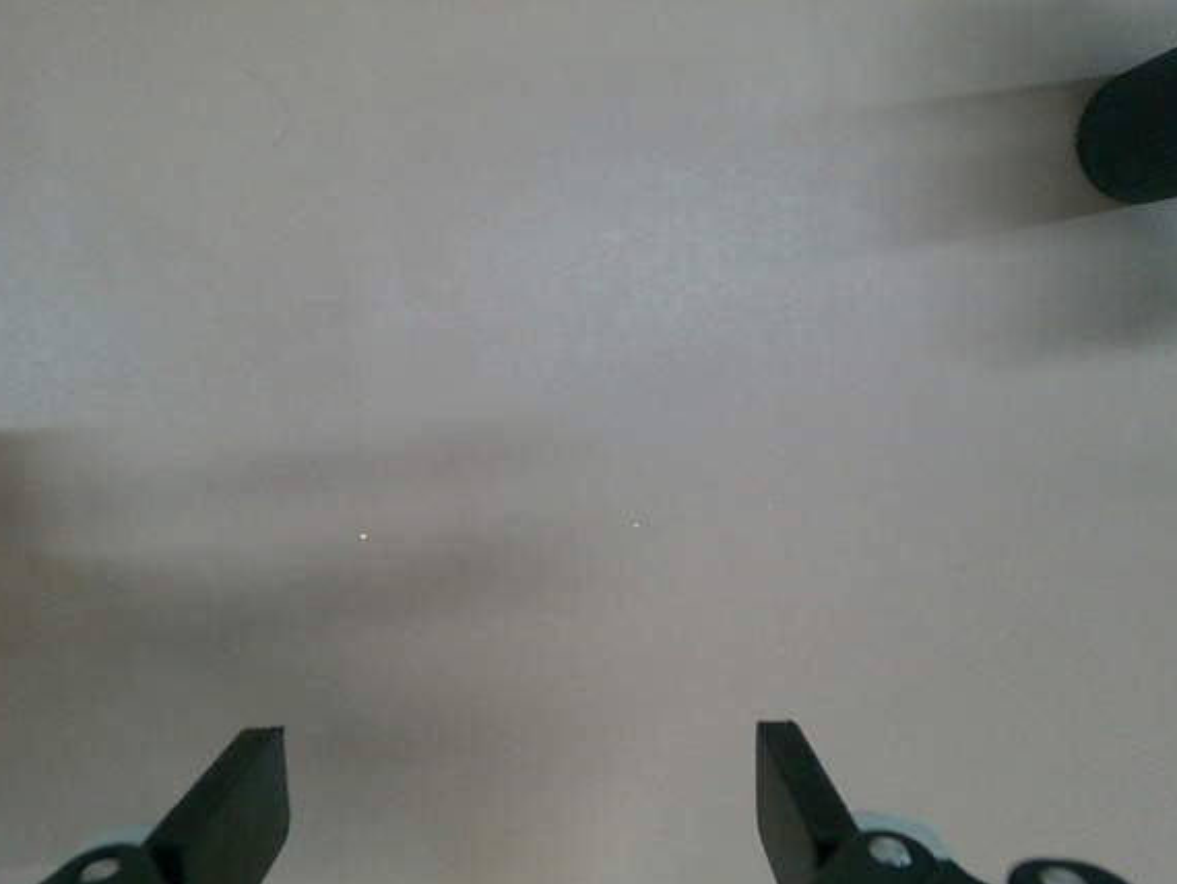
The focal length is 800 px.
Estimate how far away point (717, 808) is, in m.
0.644
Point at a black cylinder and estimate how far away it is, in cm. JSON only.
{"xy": [1157, 145], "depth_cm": 50.5}
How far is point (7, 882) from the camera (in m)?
0.640
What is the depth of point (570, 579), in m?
0.617
